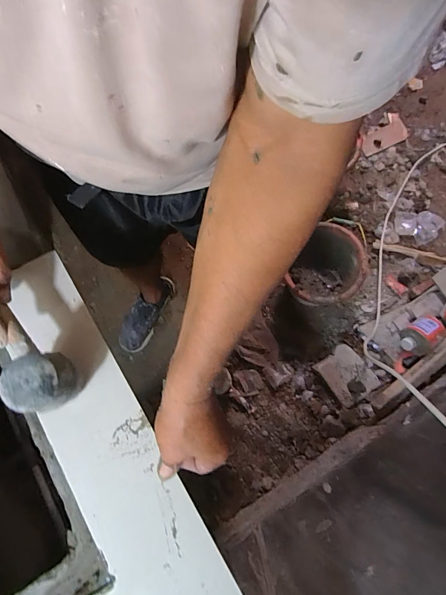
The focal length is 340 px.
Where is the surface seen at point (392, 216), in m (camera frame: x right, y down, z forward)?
(0.678, -0.325, 1.369)

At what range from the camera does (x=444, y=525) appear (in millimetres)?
530

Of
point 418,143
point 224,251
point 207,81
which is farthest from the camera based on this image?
point 418,143

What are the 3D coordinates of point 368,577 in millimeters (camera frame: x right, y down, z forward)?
(216, 416, 508)

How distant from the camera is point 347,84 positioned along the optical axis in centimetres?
18.4

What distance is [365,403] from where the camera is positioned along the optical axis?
1.156 m

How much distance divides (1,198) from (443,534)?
828 mm

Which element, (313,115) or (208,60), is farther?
(313,115)

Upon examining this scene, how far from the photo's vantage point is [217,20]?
156 millimetres

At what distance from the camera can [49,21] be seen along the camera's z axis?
0.168m

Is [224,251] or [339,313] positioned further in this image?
[339,313]

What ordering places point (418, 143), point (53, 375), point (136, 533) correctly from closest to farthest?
point (53, 375) → point (136, 533) → point (418, 143)

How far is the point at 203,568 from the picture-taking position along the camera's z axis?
1.212 feet

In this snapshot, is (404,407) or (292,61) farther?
(404,407)

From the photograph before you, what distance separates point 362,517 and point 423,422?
29.7 centimetres

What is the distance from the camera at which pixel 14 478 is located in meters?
1.104

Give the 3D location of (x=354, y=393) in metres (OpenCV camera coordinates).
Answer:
(0.438, 0.320, 1.138)

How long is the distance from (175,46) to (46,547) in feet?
4.469

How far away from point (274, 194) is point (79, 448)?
0.349m

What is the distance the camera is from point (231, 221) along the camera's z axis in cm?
27.2

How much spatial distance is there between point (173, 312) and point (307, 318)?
496 millimetres

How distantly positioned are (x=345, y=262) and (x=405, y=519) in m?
0.805

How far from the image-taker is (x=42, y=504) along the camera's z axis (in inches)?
43.95
